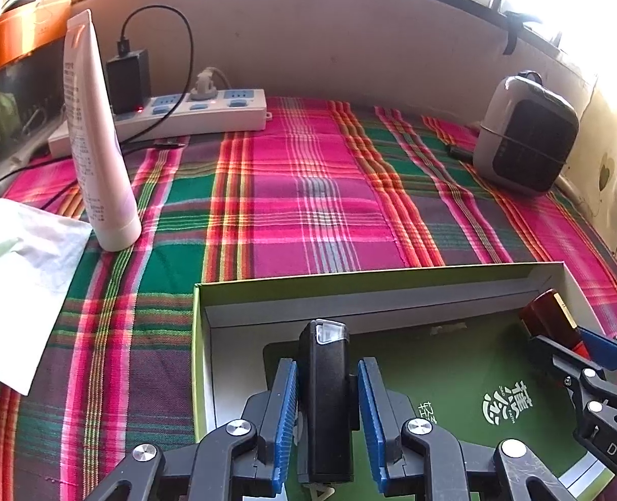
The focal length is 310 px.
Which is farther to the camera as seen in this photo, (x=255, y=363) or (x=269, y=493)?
(x=255, y=363)

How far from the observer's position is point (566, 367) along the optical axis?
114mm

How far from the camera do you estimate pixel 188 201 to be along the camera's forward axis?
0.699 feet

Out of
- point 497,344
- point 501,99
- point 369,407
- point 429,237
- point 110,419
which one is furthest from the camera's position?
point 501,99

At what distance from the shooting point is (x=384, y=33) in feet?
1.200

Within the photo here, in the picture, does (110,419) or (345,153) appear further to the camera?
(345,153)

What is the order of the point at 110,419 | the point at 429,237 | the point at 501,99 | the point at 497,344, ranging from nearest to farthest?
the point at 110,419
the point at 497,344
the point at 429,237
the point at 501,99

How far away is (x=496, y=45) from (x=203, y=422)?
0.576 m

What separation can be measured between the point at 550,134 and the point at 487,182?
0.329ft

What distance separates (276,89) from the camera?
42.5cm

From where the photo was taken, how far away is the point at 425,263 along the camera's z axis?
0.661ft

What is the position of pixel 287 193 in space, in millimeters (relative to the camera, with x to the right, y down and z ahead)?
(-15, -43, 231)

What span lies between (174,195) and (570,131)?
400 millimetres

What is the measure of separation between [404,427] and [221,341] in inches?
3.87

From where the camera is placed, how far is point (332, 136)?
0.318m

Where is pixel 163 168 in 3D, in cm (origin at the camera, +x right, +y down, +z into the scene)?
(-12.5, -7.3, 24.4)

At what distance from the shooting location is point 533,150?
0.265m

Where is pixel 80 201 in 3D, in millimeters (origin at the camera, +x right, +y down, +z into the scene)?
(-189, -47, 207)

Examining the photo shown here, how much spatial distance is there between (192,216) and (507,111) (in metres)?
0.311

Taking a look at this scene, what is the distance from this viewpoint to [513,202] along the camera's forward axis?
0.965 feet

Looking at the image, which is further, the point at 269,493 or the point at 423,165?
the point at 423,165

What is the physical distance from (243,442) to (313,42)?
470 mm

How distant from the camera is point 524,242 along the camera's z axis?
244 mm
